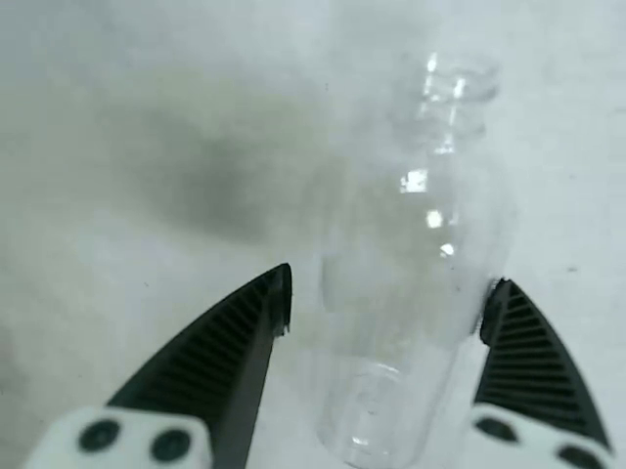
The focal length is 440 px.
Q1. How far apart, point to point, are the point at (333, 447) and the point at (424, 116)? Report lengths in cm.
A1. The estimated distance from the point at (424, 116) to the point at (333, 447) is 14.1 cm.

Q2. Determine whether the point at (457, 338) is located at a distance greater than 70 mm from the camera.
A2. yep

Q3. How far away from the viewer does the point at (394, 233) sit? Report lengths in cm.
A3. The camera is separated from the point at (394, 233) by 12.6 cm.

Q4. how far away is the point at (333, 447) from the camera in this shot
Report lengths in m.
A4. The camera is separated from the point at (333, 447) by 0.184 m.

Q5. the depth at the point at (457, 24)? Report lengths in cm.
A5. The z-distance from the camera to the point at (457, 24) is 9.6 cm.

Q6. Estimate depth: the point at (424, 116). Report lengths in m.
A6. The point at (424, 116) is at a depth of 0.108 m.

